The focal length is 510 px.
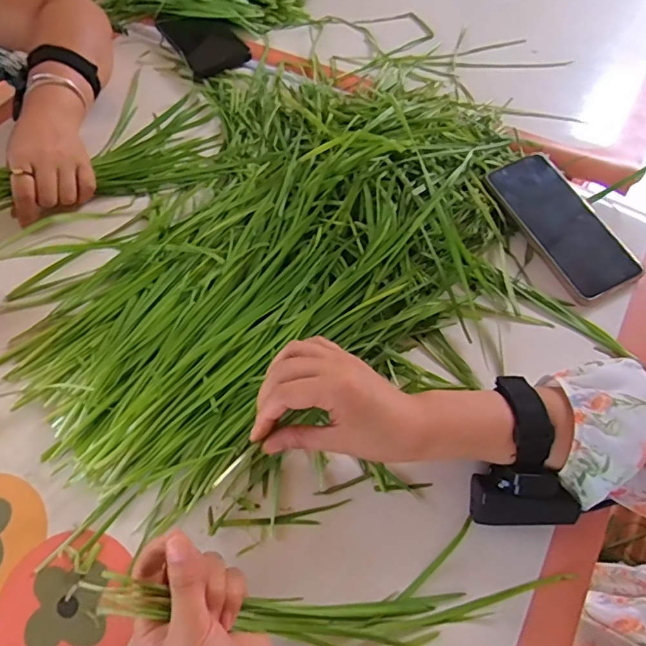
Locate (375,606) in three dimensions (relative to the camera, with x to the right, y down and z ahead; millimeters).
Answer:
(36, 196, 351)

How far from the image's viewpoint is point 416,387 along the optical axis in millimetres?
438

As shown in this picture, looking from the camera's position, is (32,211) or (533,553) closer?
(533,553)

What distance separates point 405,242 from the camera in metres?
0.469

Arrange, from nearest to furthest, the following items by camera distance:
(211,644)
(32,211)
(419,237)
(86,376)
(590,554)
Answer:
(211,644) < (590,554) < (86,376) < (419,237) < (32,211)

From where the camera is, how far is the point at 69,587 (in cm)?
36.6

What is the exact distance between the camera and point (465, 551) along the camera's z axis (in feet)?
1.210

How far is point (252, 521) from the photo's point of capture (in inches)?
15.20

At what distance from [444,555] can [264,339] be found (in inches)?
8.54

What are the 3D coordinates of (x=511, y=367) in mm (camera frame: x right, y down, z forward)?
(167, 40, 452)

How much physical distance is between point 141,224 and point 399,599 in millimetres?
433

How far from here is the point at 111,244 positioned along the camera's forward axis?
510 millimetres

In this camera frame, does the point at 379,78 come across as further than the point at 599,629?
Yes

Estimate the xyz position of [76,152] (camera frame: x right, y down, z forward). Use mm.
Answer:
(-261, -181, 547)

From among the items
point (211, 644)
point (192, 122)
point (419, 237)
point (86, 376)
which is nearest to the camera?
point (211, 644)

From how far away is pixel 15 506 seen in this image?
399mm

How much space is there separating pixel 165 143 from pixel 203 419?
369mm

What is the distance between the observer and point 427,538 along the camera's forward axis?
377 mm

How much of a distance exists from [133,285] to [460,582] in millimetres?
372

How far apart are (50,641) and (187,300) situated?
0.887 feet

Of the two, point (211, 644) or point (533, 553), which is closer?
point (211, 644)

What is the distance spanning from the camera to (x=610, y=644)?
0.421 metres

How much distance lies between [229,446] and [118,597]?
0.129m
